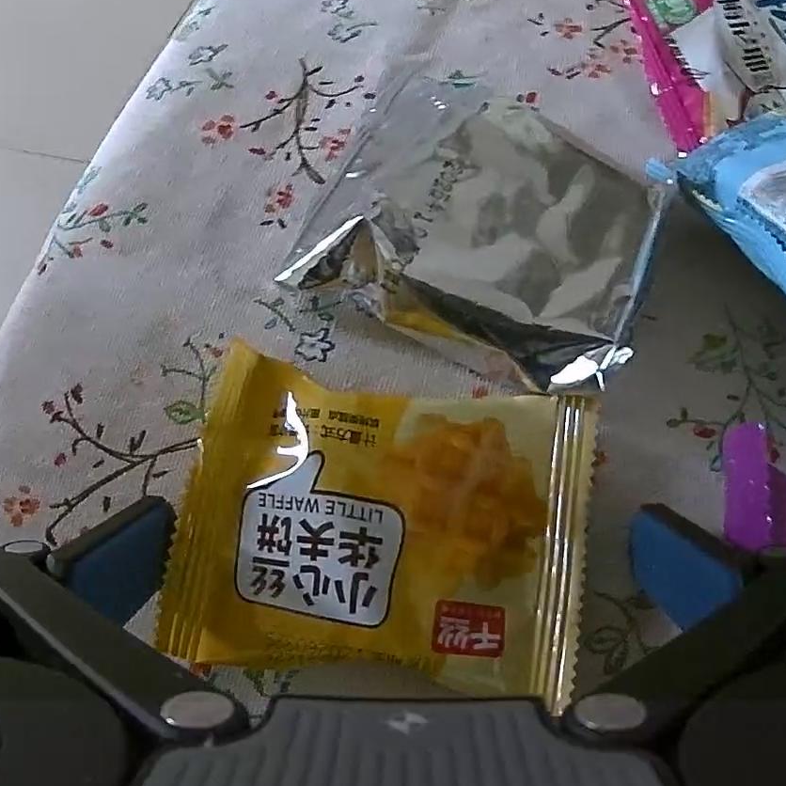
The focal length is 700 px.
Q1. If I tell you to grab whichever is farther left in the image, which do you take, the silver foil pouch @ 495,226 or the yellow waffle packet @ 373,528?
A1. the yellow waffle packet

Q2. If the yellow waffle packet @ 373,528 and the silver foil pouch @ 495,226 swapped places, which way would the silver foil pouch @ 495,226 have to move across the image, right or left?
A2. left

